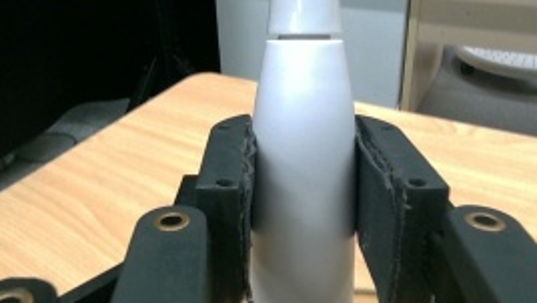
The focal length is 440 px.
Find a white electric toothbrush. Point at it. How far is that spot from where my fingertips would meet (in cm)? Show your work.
Where the fingertips would meet: pixel (298, 149), depth ~ 11.2 cm
White electric toothbrush: pixel (301, 269), depth ~ 9.5 cm
Ahead = object depth - fingertip depth = 9.5 - 11.2 = -1.7 cm
Right of the fingertips ~ -0.1 cm
Down from the fingertips ~ 2.5 cm
Straight-line distance = sqrt(ahead**2 + right**2 + down**2) = sqrt((-1.7)**2 + (-0.1)**2 + 2.5**2) = 3.0 cm
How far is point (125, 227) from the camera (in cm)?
30.1
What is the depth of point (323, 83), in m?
0.10
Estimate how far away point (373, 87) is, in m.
1.46
